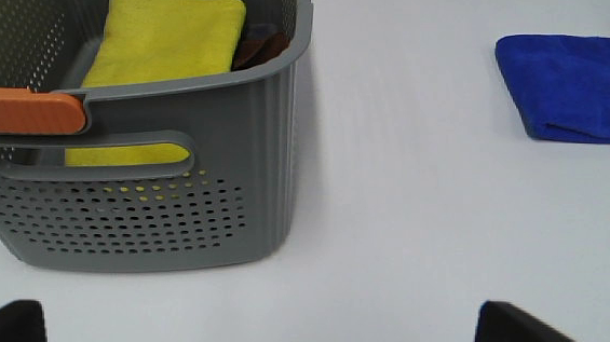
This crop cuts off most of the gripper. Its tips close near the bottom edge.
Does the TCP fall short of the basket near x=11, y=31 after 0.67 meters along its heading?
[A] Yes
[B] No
B
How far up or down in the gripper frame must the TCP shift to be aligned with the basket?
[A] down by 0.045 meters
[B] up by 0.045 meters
B
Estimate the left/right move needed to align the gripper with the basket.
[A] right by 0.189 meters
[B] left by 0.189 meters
B
